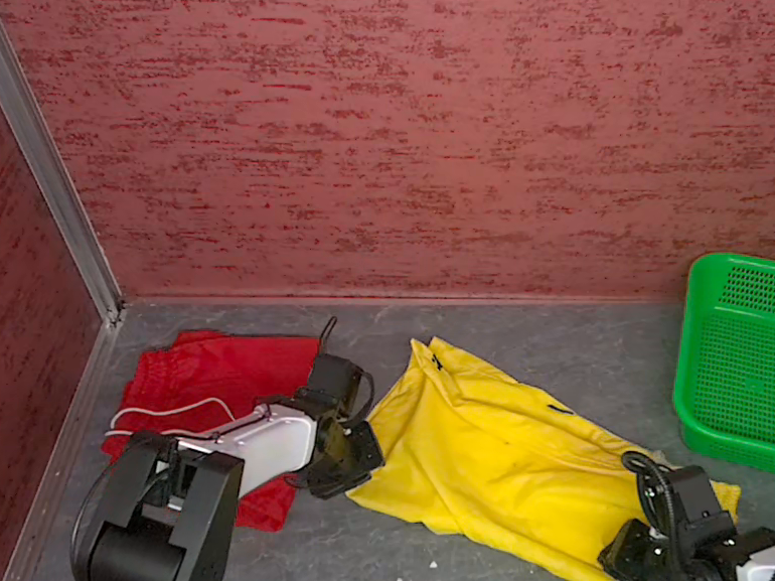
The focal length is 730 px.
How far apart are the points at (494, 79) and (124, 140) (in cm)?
53.3
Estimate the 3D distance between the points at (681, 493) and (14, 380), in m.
0.872
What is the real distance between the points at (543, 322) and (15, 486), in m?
0.828
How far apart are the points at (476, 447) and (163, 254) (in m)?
0.610
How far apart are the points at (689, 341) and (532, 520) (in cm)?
35.7
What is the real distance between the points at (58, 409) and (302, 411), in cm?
58.3
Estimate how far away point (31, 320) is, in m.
1.044
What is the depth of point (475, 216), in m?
1.133
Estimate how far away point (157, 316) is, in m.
1.218
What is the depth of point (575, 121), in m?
1.009
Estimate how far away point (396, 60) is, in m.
0.935
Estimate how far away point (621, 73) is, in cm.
95.3
